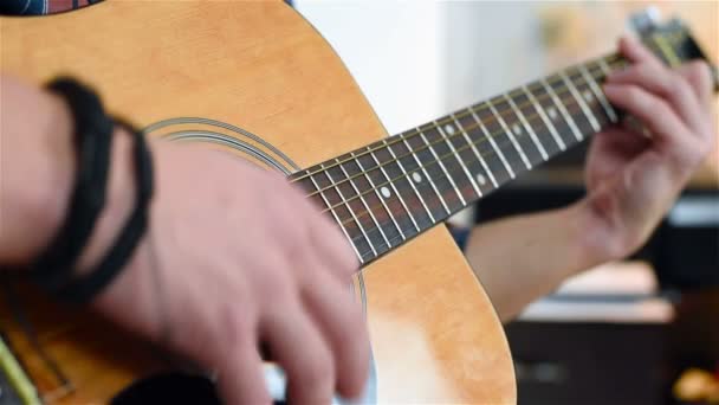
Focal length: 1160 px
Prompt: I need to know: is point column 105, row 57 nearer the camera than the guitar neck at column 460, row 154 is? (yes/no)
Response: yes

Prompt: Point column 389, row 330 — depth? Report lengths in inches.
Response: Maybe 26.0 in.

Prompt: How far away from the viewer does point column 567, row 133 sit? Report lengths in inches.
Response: I'd estimate 33.0 in.

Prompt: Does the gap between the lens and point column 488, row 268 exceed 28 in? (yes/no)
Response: yes

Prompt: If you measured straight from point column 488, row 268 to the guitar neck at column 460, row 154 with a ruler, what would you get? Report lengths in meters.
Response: approx 0.180 m

